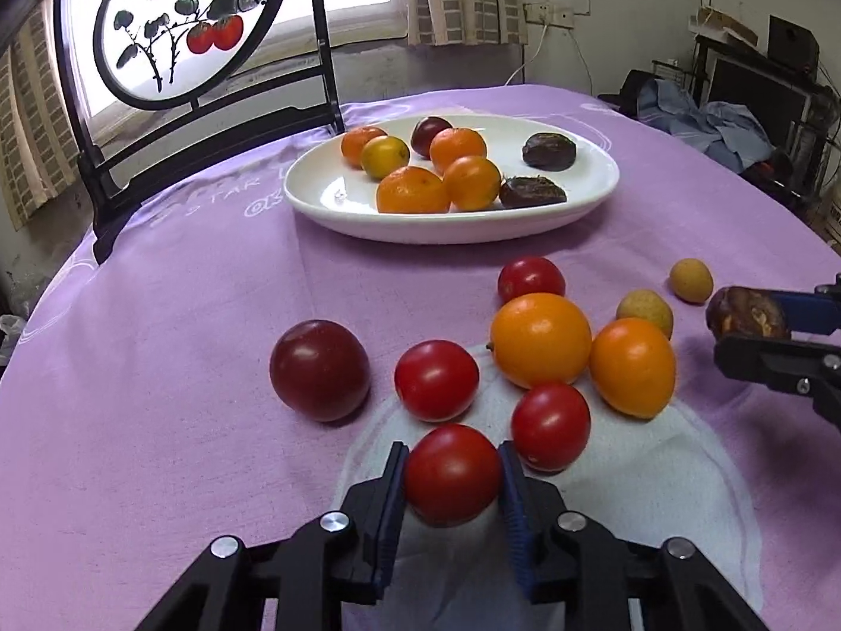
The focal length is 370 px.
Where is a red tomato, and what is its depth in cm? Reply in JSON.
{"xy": [451, 472], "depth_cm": 10.1}
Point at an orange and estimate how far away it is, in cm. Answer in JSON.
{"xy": [633, 371], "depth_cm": 11.8}
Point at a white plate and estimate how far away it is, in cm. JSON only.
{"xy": [332, 193], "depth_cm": 25.4}
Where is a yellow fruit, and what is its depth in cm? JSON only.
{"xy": [642, 303], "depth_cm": 14.3}
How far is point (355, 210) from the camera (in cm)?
23.9
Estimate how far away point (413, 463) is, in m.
0.105
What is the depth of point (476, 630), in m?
0.090
